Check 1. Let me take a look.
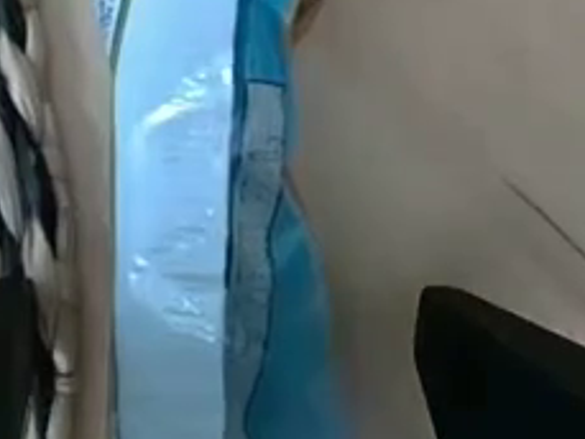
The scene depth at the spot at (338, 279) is 0.117 m.
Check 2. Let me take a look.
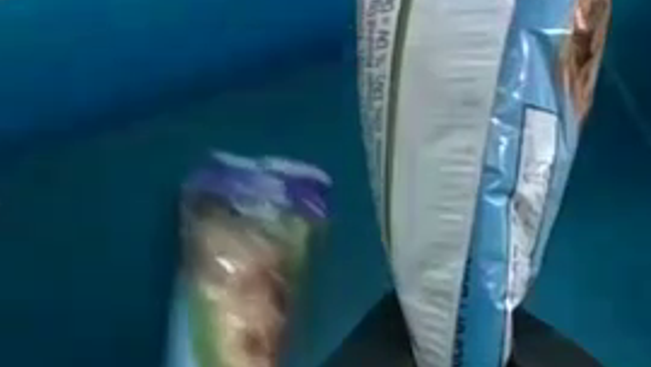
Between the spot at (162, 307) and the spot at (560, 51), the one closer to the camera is the spot at (560, 51).
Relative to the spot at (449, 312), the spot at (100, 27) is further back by 0.102 m.
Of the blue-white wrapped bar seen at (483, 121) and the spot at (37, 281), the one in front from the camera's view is the blue-white wrapped bar seen at (483, 121).
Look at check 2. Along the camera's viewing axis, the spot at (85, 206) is 0.216 m out.
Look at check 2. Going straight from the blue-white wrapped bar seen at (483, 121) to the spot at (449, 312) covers 0.022 m.
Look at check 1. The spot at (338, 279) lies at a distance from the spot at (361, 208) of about 0.010 m.
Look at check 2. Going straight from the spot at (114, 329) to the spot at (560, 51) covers 0.151 m.
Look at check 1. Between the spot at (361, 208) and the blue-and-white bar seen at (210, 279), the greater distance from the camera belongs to the spot at (361, 208).
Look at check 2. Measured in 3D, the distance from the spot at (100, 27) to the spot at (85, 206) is 0.052 m.
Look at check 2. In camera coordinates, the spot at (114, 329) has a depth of 0.207 m.
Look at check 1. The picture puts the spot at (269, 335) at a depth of 0.093 m.
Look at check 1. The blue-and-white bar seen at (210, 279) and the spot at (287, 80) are 0.023 m apart.
